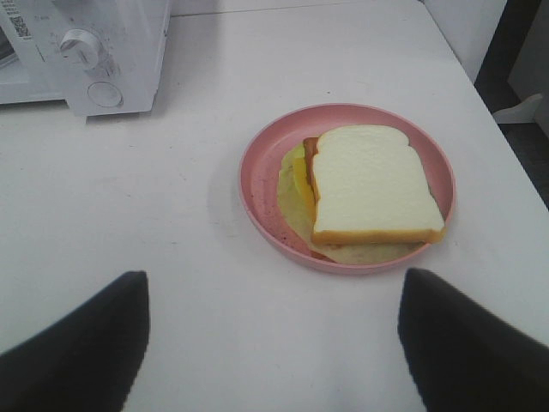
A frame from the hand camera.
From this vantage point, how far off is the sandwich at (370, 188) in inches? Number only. 15.1
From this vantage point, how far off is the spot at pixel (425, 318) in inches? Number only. 4.1
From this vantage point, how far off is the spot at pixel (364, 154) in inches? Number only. 16.2
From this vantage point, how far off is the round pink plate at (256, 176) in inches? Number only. 17.9
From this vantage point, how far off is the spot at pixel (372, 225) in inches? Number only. 14.2
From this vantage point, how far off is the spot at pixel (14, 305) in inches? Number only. 15.0
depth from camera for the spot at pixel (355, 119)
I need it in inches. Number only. 19.1
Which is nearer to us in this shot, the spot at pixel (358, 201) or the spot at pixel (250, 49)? spot at pixel (358, 201)
